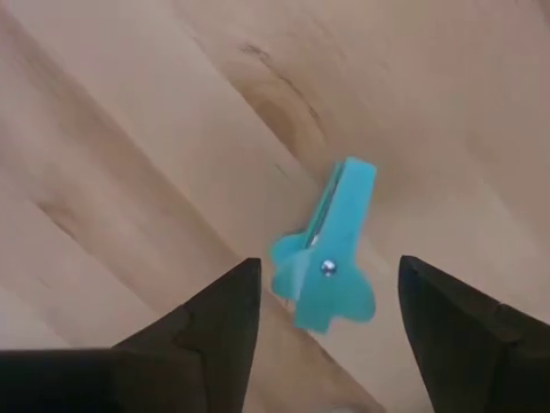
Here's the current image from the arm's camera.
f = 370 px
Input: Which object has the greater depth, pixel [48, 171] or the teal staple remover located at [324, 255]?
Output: pixel [48, 171]
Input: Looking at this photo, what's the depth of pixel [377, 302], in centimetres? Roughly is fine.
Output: 15 cm
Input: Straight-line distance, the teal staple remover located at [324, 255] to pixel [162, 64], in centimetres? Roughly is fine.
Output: 8 cm
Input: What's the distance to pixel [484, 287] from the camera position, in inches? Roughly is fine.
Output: 6 in
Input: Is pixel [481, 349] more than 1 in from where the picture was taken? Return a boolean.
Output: true
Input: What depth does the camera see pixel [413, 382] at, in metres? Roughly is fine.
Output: 0.16 m
